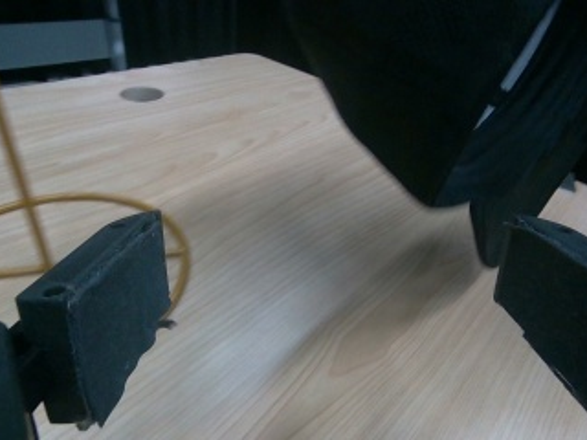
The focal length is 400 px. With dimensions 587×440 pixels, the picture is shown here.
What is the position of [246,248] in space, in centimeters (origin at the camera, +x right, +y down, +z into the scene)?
(-3.2, 2.0, 27.6)

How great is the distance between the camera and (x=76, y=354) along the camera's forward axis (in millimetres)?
63

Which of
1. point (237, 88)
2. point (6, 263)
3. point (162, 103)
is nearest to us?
point (6, 263)

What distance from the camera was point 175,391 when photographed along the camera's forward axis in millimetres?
188

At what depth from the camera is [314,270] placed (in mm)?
265

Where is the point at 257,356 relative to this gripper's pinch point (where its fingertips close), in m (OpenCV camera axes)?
(-0.029, 0.064, 0.095)

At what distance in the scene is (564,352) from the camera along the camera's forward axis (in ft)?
0.25

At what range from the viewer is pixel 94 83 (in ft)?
1.59

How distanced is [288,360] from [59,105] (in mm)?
387

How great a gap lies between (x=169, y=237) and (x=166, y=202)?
44 mm

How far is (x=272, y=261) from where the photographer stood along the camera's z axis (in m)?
0.27

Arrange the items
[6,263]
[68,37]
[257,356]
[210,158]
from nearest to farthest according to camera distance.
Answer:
[257,356], [6,263], [210,158], [68,37]

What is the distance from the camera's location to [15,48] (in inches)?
57.65

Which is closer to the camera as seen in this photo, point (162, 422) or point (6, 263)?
point (162, 422)

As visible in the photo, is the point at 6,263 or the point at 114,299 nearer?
the point at 114,299

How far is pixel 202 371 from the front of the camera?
0.649 feet

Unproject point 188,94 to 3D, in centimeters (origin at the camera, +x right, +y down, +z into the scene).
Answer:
(-13.0, -15.5, 49.1)

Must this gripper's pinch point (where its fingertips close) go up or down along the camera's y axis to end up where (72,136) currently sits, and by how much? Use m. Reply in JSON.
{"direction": "up", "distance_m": 0.086}

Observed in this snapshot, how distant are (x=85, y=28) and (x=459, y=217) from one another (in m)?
1.76

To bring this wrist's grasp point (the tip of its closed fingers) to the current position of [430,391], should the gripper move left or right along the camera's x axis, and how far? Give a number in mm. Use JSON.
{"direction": "right", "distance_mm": 59}

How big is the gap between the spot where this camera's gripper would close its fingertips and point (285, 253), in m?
0.16

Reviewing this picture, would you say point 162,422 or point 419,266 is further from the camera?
point 419,266

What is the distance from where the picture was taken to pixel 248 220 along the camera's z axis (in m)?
0.30

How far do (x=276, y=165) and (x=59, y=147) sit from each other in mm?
195

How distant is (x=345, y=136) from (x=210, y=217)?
0.21 m

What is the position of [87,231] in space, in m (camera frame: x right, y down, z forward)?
(-0.140, 0.008, 0.270)

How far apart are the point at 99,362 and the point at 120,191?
0.878ft
